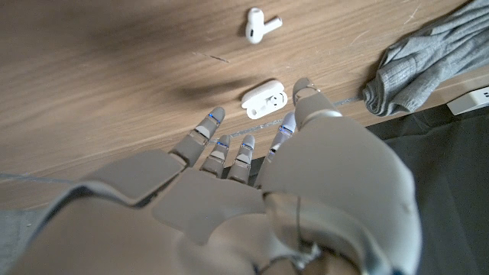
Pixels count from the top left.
If this photo were printed as a transparency, would the grey cloth at (444, 50) appear on the right or left when viewed face-down?
left
Suppose the right side of the image were blacked out. Would the grey cloth at (444, 50) be hidden?
yes
